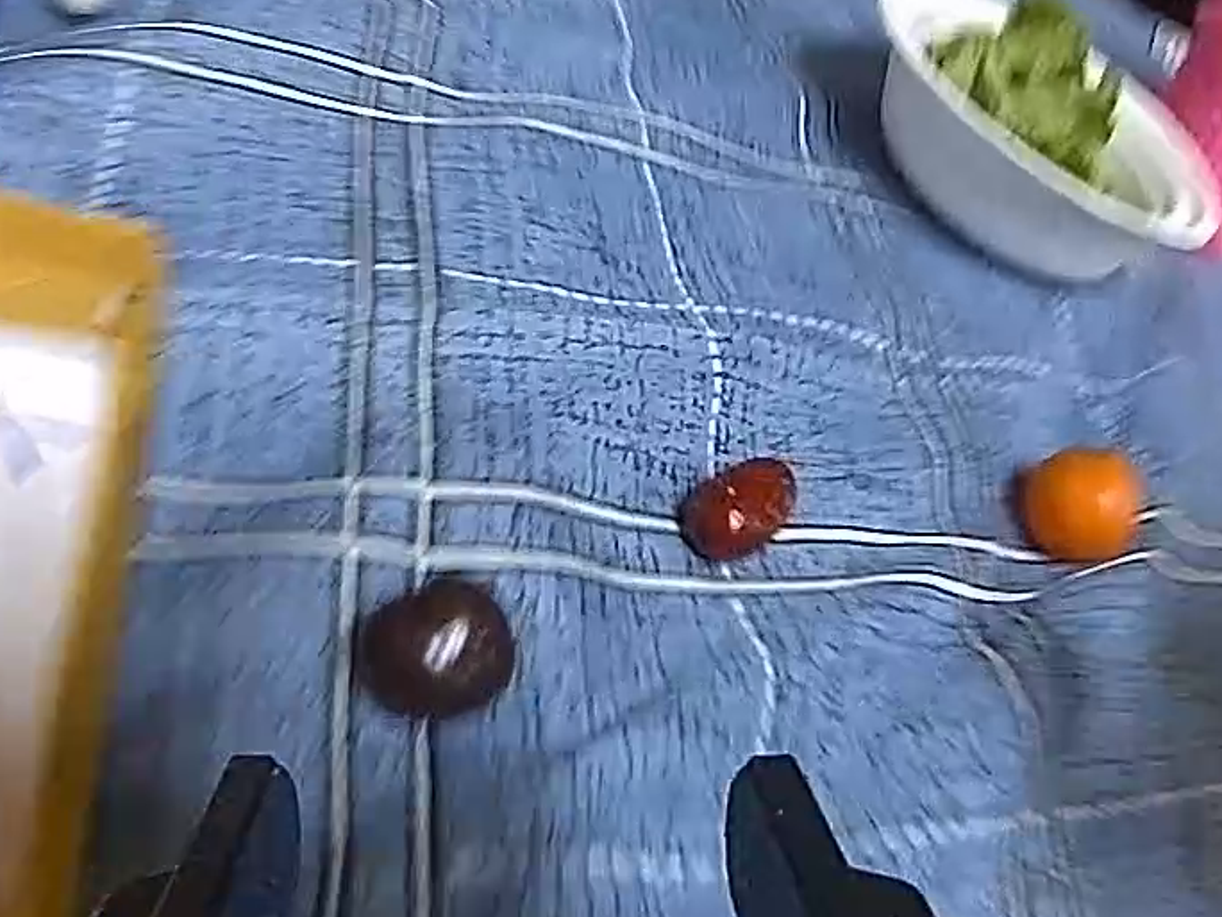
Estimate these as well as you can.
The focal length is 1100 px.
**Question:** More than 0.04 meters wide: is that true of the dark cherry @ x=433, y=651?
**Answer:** No

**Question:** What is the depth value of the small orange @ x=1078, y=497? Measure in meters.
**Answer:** About 0.263 meters.

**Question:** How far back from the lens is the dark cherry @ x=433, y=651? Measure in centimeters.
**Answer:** Depth: 19.4 centimeters.

